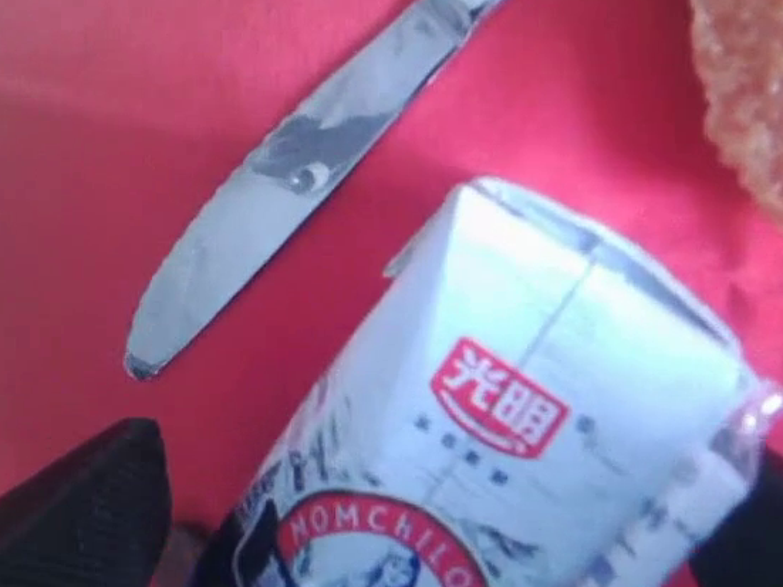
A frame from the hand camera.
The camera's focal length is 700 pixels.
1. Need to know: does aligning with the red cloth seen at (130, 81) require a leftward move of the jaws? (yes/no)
Yes.
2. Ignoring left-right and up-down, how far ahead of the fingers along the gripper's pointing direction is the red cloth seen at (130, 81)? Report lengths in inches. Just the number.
1.8
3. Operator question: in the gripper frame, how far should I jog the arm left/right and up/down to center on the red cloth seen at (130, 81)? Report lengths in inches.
2.3 left and 2.4 up
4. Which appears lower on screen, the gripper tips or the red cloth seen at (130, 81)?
The gripper tips.
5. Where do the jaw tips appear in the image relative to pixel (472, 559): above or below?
Above.
